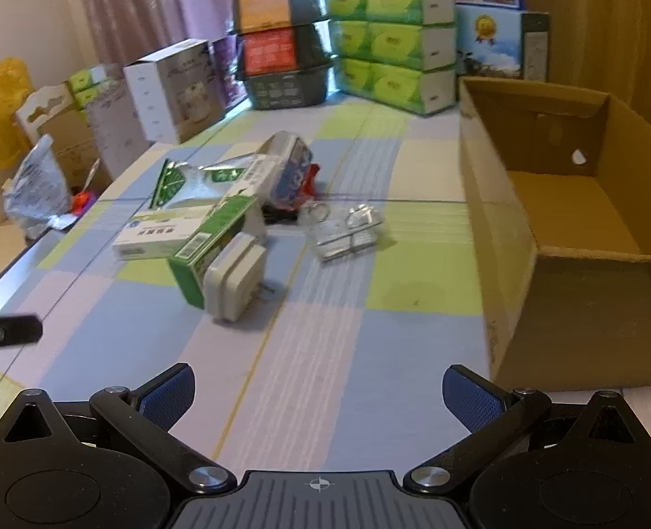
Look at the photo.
Query: The spot at pixel column 566, row 192 vs the spot at pixel column 375, row 42: is the first one farther from the camera?
Result: No.
Query: Along the viewing direction, how far away is the spot at pixel column 148, row 271?
Result: ~40.1cm.
Query: Is the spot at pixel column 229, row 12 or the spot at pixel column 214, row 140 the nearer one?
Result: The spot at pixel column 214, row 140.
Query: How far is it from the spot at pixel column 229, row 12 over to the spot at pixel column 566, row 192?
Result: ~159.7cm.
Query: Which is nearer to us in this shot, the spot at pixel column 490, row 407 or the spot at pixel column 221, row 307?
Result: The spot at pixel column 490, row 407.
